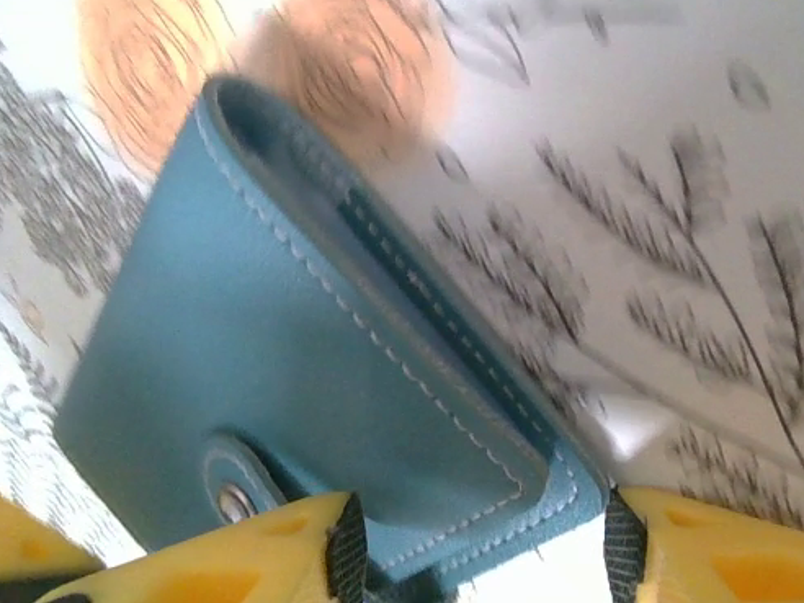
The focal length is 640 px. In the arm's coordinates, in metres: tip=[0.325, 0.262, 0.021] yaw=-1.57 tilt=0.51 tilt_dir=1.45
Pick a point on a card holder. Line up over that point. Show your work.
Card holder: pixel (283, 350)
Spot straight below the gripper: (486, 518)
Offset right in the image ≈ -0.029 m
Offset up in the image ≈ 0.024 m
Image right, in the arm's axes = (cos(yaw), sin(yaw)) = (cos(-1.57), sin(-1.57)) = (0.001, -1.000)
Image up, in the arm's axes = (-sin(yaw), cos(yaw)) = (1.000, 0.001)
Move = offset right * image right + offset up * image up = -0.029 * (0.001, -1.000) + 0.024 * (1.000, 0.001) = (0.024, 0.029) m
Target = tip + move = (0.325, 0.262) + (0.024, 0.029) = (0.349, 0.291) m
Length of the move = sqrt(0.024^2 + 0.029^2) = 0.038 m
Already lined up (within 0.02 m)? 0.038 >= 0.02, so no
